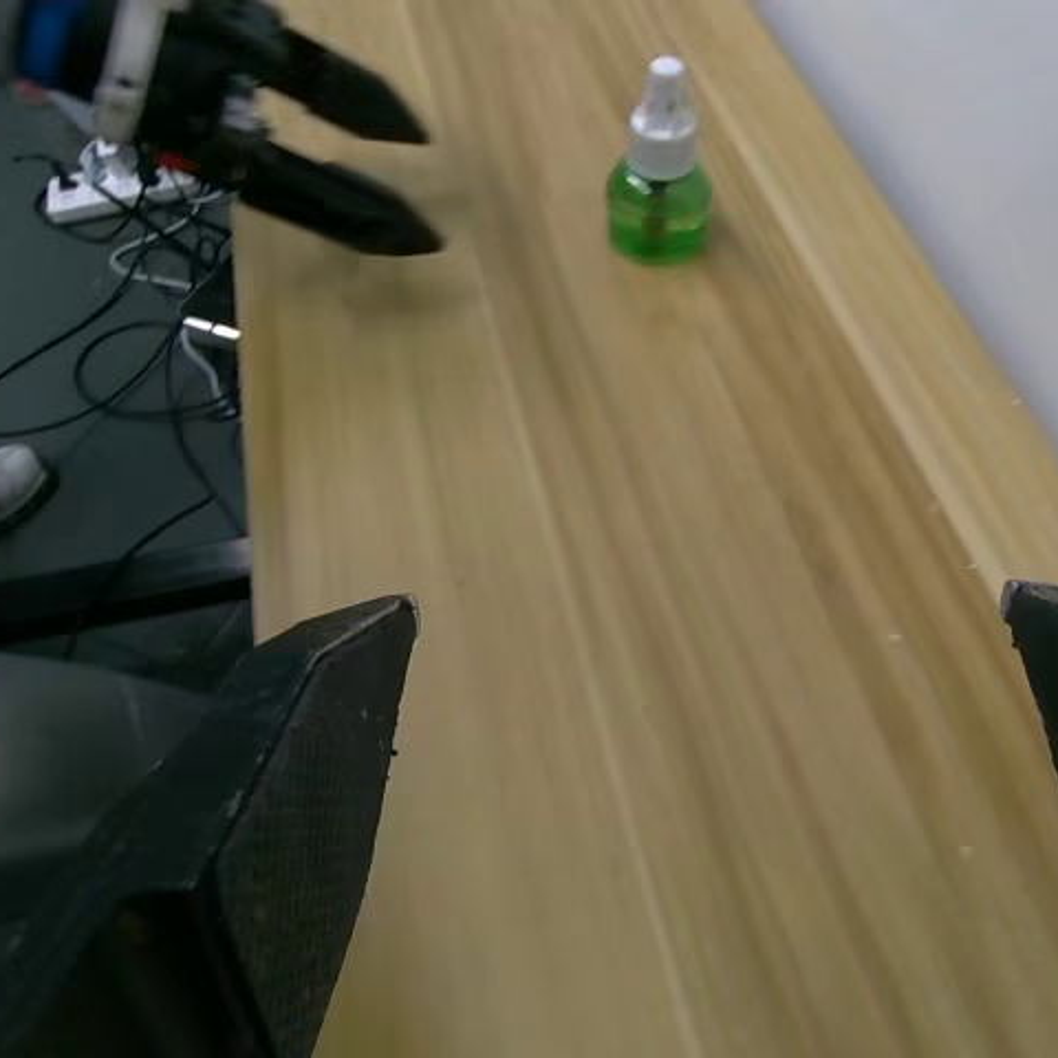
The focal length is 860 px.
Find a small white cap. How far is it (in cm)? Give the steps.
Position in the image: (664, 153)
Opposite edges: (663, 56), (663, 179)
Size in the image = 179 - 56 = 123 px
Actual size: about 4.8 cm
Distance from the camera = focal length * actual size / size in the image = 860 * 4.8 / 123 = 33.6 cm
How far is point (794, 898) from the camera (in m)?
0.254
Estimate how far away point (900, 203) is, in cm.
44.1
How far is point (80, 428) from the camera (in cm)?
107.7
